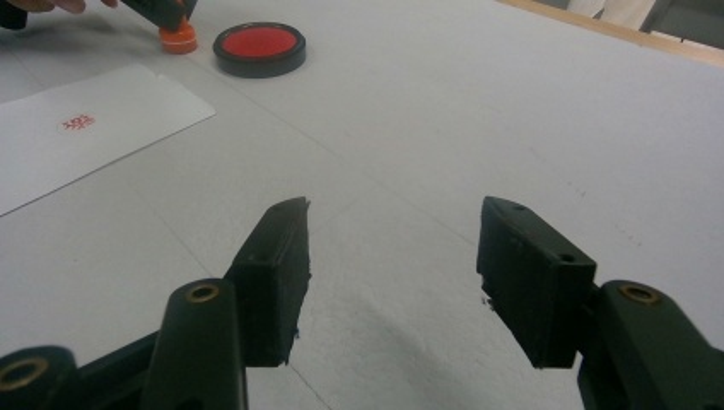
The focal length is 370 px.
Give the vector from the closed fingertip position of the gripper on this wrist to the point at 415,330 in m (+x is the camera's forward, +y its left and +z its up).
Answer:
(0.029, -0.012, -0.041)

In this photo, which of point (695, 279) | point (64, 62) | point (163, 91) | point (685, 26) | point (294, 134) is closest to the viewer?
point (695, 279)

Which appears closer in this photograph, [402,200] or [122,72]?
[402,200]

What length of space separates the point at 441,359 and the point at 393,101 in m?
0.171

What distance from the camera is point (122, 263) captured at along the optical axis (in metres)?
0.157

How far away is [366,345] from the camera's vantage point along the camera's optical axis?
0.137m

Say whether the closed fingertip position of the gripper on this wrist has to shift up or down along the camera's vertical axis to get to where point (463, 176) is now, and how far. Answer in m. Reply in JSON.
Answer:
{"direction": "up", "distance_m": 0.021}

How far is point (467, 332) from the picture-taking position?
0.141 metres

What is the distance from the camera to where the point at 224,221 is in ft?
0.575

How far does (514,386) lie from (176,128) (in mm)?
218

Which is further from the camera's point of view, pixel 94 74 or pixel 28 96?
pixel 94 74

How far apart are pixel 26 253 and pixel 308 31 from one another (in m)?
0.256

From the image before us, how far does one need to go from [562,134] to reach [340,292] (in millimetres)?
175

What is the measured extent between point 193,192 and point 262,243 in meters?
0.127

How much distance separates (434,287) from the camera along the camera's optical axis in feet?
0.505

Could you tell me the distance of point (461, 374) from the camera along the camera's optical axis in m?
0.131

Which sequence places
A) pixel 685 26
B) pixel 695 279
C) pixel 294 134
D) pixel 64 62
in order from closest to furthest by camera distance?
pixel 695 279 → pixel 294 134 → pixel 64 62 → pixel 685 26

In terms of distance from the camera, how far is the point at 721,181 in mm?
203

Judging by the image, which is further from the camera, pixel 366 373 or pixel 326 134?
pixel 326 134

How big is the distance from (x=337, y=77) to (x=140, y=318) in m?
0.198

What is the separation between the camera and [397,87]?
0.858 feet

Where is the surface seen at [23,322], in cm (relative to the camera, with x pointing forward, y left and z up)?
(13.9, 12.7, -4.4)

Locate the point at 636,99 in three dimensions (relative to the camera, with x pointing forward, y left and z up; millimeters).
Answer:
(261, -194, 74)

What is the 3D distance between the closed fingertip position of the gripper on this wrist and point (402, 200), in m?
0.076

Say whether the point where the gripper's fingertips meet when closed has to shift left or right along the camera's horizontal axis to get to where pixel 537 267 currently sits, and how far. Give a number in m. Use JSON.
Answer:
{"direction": "right", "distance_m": 0.026}

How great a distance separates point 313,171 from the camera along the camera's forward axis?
0.657 ft

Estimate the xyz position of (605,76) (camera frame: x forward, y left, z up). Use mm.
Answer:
(283, -187, 98)
